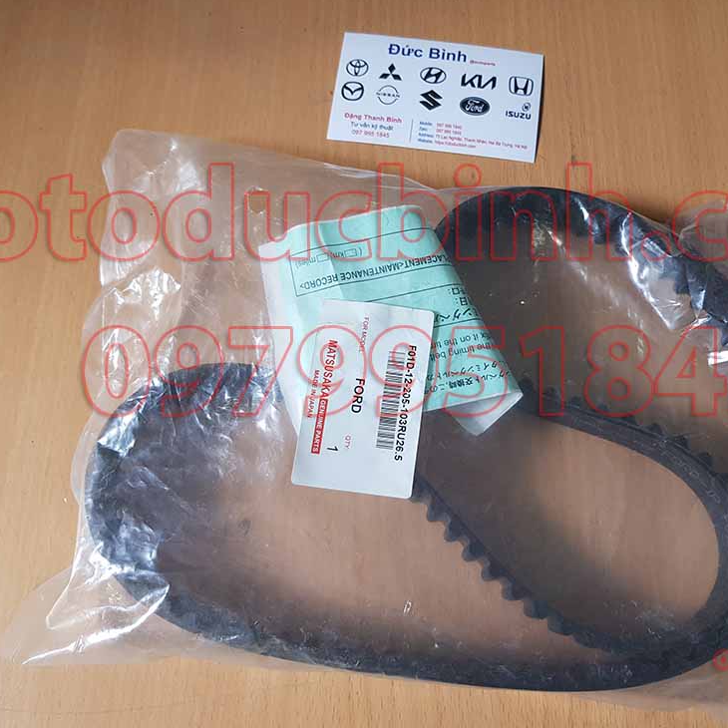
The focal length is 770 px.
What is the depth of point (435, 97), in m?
0.337
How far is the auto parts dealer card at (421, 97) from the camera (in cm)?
33.7
